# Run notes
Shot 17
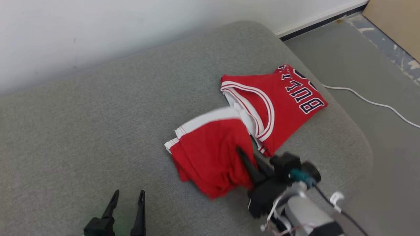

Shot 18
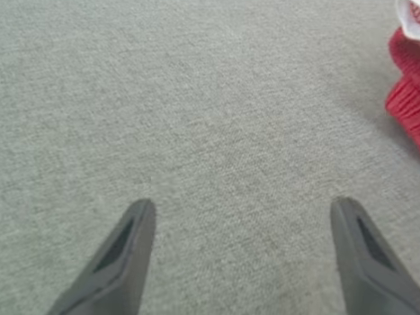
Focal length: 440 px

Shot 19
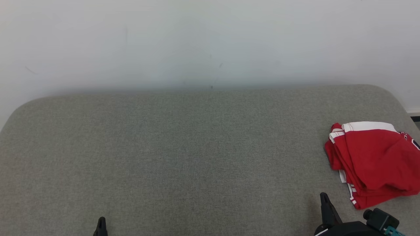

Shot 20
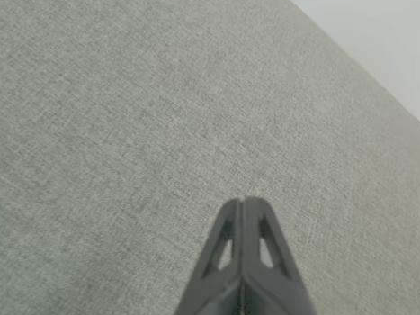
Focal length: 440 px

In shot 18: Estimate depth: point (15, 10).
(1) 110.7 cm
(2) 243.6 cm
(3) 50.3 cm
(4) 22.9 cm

(4)

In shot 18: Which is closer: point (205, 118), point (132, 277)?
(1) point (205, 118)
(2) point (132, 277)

(2)

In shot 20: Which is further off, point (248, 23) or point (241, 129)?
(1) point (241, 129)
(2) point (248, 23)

(2)

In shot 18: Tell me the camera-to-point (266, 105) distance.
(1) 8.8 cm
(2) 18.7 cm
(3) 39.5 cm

(2)

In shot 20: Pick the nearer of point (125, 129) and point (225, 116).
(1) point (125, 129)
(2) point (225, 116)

(1)

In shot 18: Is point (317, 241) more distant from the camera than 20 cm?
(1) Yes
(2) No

(2)

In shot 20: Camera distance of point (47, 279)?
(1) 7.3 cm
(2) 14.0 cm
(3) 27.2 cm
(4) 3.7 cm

(2)

